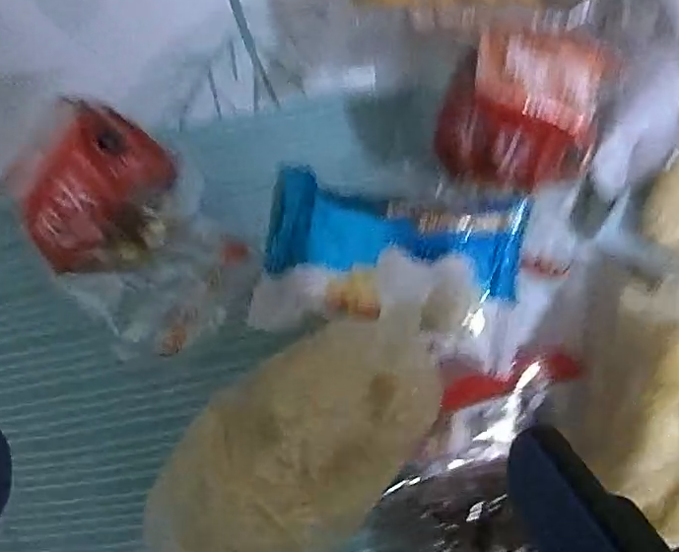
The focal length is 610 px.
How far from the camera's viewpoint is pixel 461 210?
17.2 centimetres

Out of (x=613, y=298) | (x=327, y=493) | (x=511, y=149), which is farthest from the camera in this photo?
(x=613, y=298)

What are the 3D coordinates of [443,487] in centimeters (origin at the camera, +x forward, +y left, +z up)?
(17.4, -3.3, -6.3)

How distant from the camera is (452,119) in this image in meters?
0.17

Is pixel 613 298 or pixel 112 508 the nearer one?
pixel 112 508

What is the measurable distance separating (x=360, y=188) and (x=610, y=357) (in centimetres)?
9.9

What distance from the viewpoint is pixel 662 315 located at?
176mm

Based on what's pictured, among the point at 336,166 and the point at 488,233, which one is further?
the point at 336,166

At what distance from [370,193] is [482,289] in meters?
0.05

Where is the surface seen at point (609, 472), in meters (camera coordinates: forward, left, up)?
(0.154, -0.078, -0.055)

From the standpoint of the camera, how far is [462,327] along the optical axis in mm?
167

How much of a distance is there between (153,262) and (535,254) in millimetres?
124

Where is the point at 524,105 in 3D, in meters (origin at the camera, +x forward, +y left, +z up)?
(0.156, -0.052, 0.046)

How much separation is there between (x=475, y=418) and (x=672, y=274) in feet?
0.29

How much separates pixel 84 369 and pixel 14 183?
0.06m

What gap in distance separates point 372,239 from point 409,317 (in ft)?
0.08

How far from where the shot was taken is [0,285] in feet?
0.59

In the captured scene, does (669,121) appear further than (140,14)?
No

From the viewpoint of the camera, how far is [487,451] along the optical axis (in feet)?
0.59

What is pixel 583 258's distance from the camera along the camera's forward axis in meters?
0.20

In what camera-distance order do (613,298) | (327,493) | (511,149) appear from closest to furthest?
(327,493) → (511,149) → (613,298)

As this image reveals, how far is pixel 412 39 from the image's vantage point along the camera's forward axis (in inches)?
6.98

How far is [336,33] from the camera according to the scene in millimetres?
205
